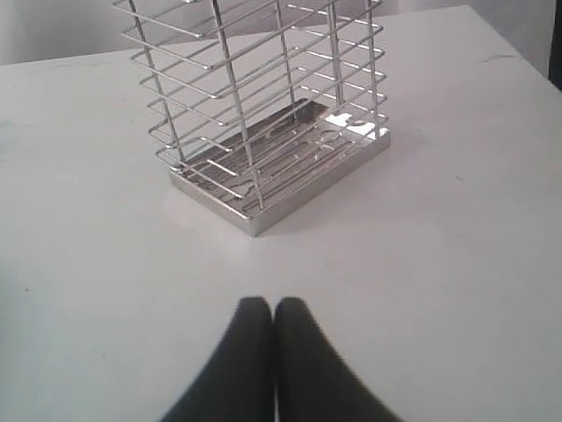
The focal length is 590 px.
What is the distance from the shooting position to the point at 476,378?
29.7 cm

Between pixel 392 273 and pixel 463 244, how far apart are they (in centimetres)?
5.1

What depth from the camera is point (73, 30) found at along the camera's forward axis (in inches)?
29.45

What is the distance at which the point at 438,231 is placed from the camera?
1.257 feet

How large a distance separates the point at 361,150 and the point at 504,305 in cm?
16.5

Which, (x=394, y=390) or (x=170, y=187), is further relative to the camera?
(x=170, y=187)

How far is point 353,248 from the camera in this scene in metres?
0.379

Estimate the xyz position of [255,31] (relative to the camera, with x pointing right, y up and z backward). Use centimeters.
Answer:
(-3.5, 24.2, -78.4)

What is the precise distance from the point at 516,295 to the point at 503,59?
0.306 metres

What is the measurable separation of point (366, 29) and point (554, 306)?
1.398ft

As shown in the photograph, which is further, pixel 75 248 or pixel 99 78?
pixel 99 78

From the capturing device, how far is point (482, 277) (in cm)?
34.9

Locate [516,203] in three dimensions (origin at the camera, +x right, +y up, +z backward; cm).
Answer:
(15.5, 0.5, -39.7)

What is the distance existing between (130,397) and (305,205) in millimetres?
178

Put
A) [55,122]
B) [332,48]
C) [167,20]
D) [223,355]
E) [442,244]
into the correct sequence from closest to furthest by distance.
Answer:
[223,355] < [442,244] < [332,48] < [55,122] < [167,20]

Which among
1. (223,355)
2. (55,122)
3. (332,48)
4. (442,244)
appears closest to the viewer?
(223,355)

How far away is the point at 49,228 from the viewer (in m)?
0.431

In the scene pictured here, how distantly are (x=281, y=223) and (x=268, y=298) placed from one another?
7.0 cm

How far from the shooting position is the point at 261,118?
1.731 ft

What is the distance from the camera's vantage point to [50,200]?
459mm

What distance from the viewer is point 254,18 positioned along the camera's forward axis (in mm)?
777

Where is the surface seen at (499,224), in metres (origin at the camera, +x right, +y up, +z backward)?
(0.139, -0.008, -0.382)

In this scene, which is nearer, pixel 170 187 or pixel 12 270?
pixel 12 270
